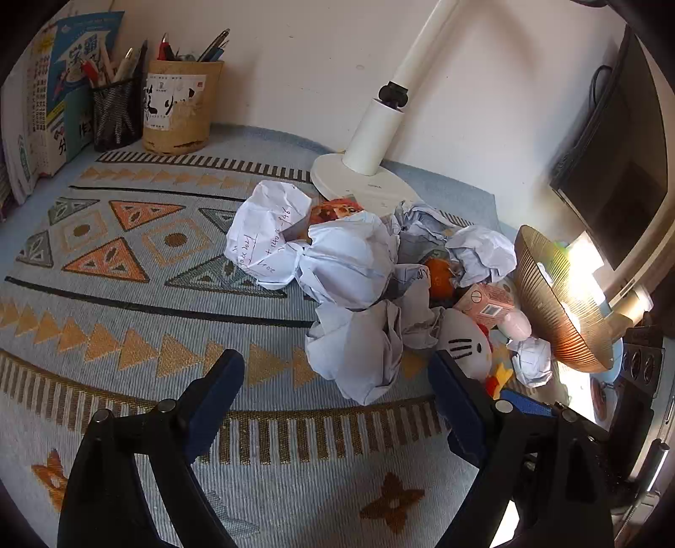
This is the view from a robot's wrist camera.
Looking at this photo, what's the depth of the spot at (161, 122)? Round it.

0.20 metres.

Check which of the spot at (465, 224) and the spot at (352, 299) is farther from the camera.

The spot at (465, 224).

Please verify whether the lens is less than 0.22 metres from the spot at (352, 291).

Yes.

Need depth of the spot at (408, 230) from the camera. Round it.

0.20 metres.

